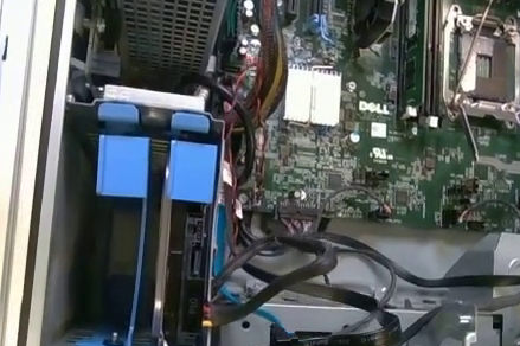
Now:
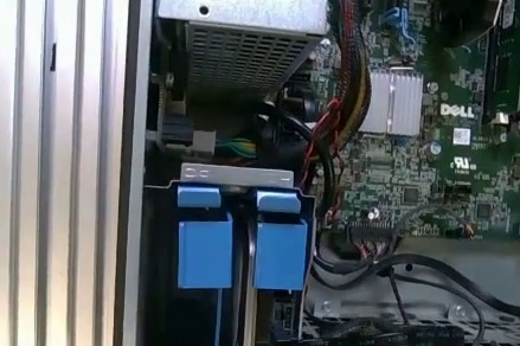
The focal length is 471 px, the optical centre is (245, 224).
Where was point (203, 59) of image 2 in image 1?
[134, 22]
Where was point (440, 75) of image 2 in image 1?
[357, 76]
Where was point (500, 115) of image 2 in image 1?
[409, 109]
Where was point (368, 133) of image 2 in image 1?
[294, 121]
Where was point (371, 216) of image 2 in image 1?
[298, 197]
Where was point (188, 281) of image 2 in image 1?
[106, 188]
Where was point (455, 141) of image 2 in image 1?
[373, 134]
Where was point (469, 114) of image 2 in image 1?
[384, 111]
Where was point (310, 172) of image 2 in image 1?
[236, 142]
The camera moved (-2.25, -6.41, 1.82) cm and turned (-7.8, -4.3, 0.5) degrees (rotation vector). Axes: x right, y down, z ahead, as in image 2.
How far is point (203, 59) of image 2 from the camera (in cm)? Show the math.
Same point in image 1: (134, 22)
Lens distortion: small
Without the rotation = (134, 22) rotated by (7.8, 4.3, -0.5) degrees = (162, -54)
Shift in y = -54 - 59 = -113 px
Pixels from centre = -54 - 224 = -278 px
Depth = (focal length * move down - pixels from centre * move ahead) / shift = (471 * (-6.41) - (-278) * 1.82) / (-113) = (-3019.11 - (-505.96)) / (-113) = -2513.15 / (-113) = 22.2 cm
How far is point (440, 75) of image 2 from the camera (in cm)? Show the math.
Same point in image 1: (357, 76)
Lens distortion: small
Without the rotation = (357, 76) rotated by (7.8, 4.3, -0.5) degrees = (401, -4)
Shift in y = -4 - 75 = -79 px
Pixels from centre = -4 - 224 = -228 px
Depth = (focal length * move down - pixels from centre * move ahead) / shift = (471 * (-6.41) - (-228) * 1.82) / (-79) = (-3019.11 - (-414.96)) / (-79) = -2604.15 / (-79) = 33.0 cm
